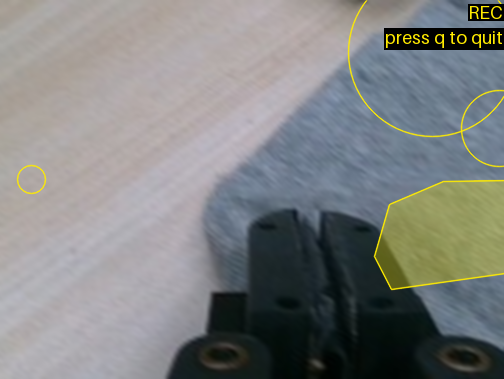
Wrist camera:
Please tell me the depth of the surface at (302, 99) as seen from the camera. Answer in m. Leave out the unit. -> 0.144
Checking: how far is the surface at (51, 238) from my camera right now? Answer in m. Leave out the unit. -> 0.128
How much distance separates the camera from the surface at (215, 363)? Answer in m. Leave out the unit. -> 0.068
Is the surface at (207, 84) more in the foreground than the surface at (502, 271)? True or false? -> False.
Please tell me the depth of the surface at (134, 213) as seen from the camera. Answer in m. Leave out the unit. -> 0.130
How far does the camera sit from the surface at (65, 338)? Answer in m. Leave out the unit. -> 0.116
